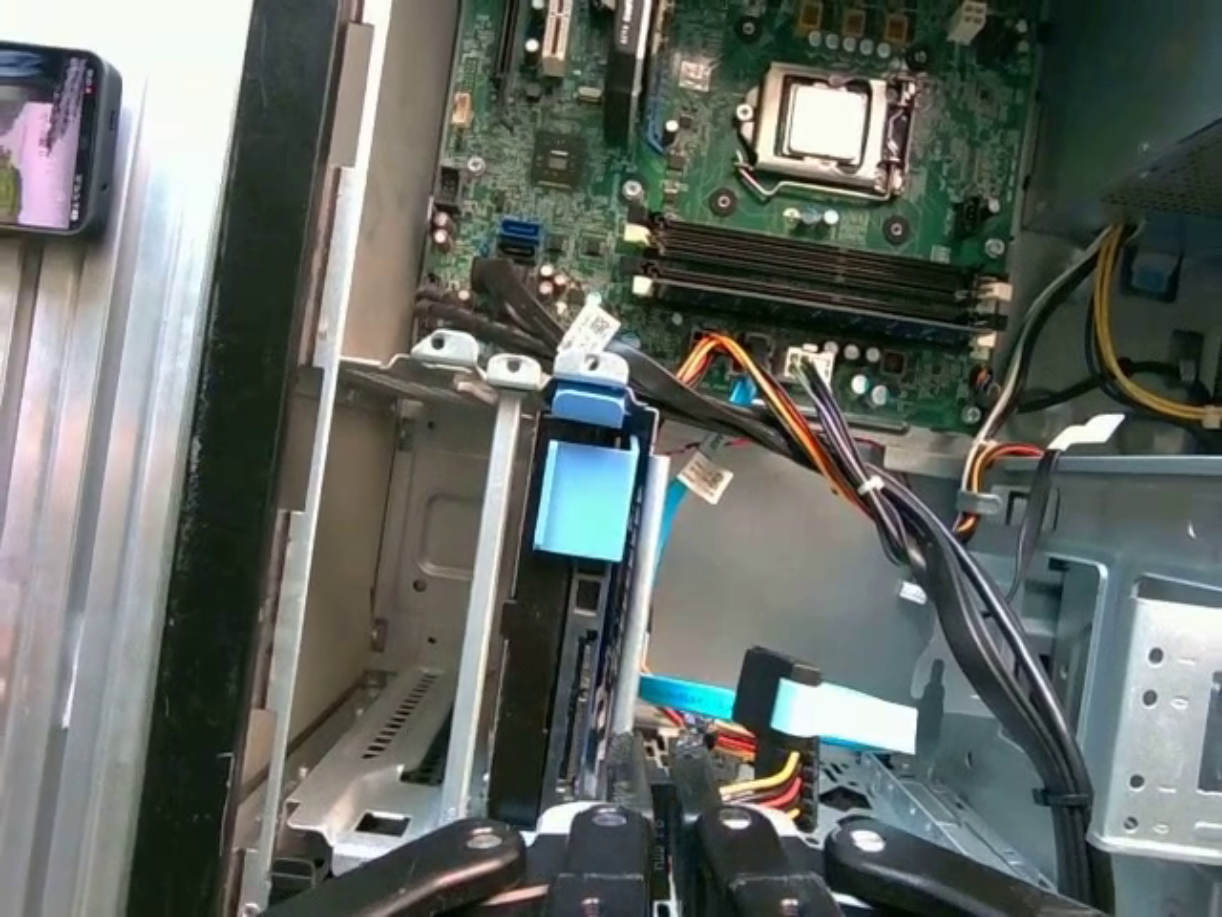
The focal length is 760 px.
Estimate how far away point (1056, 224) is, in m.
0.319
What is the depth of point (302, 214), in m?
0.157
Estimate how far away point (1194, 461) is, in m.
0.201
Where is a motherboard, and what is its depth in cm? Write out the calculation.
Position in the image: (787, 176)
Edges: (443, 151), (1013, 221)
Size in pixels = √((1013 − 443)² + (221 − 151)²) = 574 px
Physical size ≈ 24.4 cm
Distance from the camera = focal length × physical size ÷ size in pixels = 760 × 24.4 ÷ 574 = 32.3 cm
